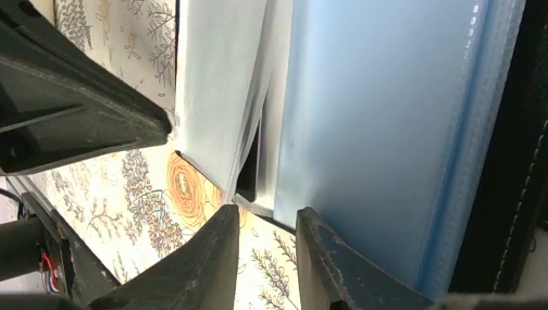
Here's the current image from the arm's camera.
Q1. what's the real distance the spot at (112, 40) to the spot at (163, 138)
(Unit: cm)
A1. 11.1 centimetres

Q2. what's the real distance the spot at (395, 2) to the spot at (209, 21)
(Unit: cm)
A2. 8.3 centimetres

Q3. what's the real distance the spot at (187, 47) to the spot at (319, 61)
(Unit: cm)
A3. 7.5 centimetres

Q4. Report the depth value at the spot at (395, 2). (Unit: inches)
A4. 4.3 inches

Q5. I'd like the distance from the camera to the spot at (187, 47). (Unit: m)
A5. 0.186 metres

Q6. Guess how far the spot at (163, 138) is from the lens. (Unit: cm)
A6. 20.2 centimetres

